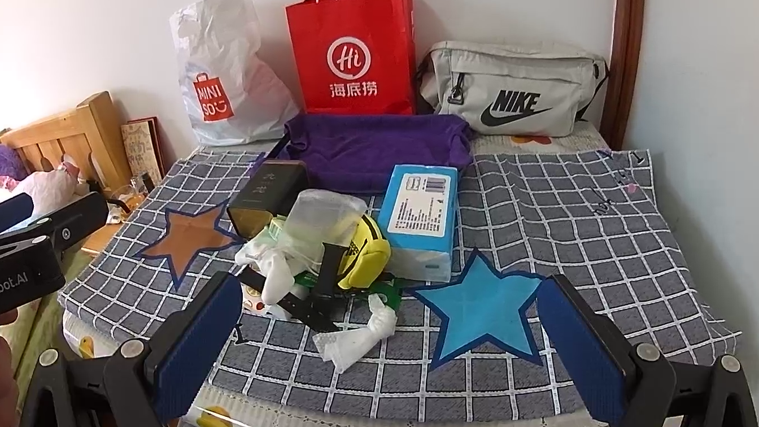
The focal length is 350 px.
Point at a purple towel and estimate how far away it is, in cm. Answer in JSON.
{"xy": [349, 154], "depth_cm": 63.3}
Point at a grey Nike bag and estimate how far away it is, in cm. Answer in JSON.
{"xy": [538, 87], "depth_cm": 60.5}
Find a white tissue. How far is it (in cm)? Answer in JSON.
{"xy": [349, 345], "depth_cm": 30.9}
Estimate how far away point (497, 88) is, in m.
0.616
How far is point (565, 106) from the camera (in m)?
0.611
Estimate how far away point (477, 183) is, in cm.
53.8
